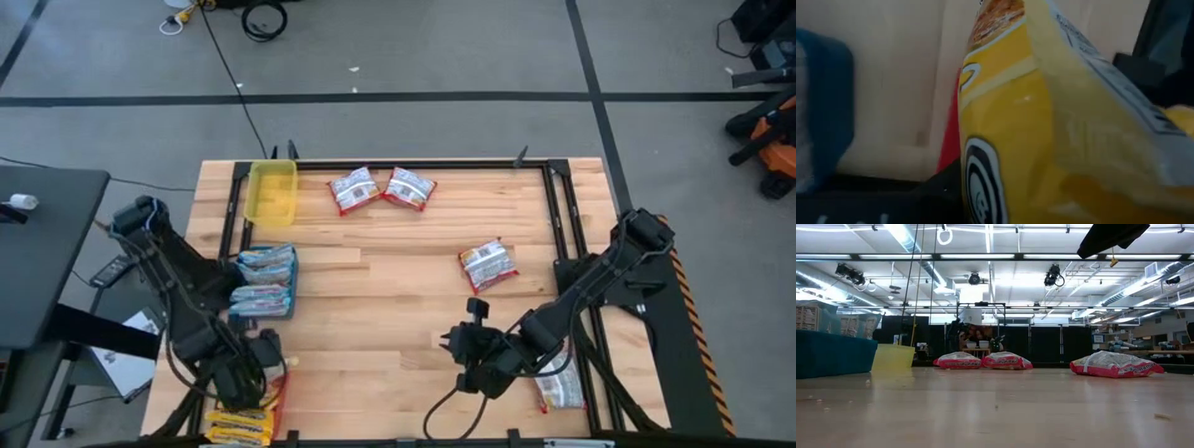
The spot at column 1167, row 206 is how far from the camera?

0.038 m

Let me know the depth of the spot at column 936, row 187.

0.061 m

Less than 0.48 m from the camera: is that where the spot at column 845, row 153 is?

Yes

